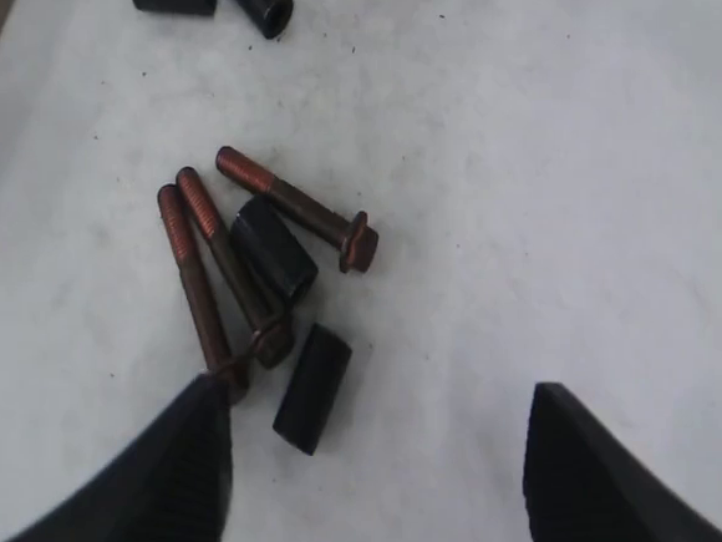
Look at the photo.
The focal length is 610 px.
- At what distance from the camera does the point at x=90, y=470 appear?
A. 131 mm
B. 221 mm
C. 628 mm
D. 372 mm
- B.
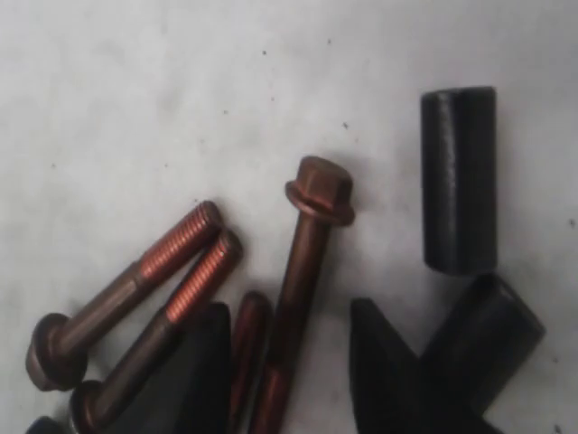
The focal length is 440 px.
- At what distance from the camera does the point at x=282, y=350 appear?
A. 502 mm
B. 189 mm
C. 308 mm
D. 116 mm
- D.
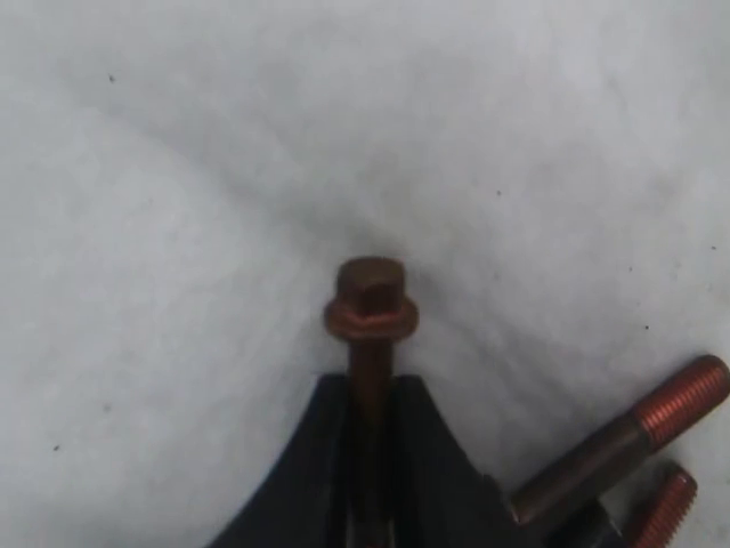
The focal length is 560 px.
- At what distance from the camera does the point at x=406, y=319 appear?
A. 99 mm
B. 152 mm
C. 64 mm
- A.
